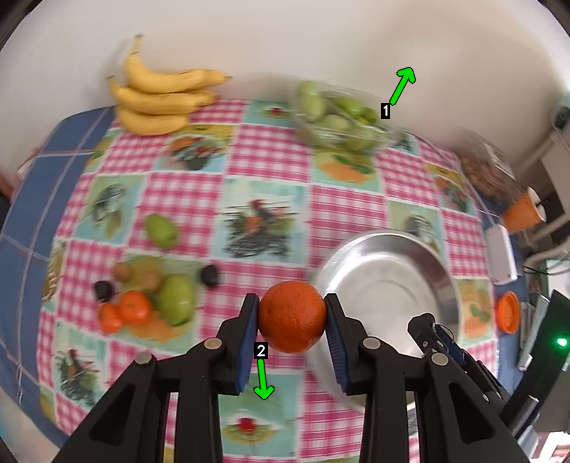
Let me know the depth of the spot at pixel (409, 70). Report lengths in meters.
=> Around 0.323 meters.
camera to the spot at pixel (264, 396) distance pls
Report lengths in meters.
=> About 0.213 meters from the camera.
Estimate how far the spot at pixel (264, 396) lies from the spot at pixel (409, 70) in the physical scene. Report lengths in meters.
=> Approximately 0.577 meters.
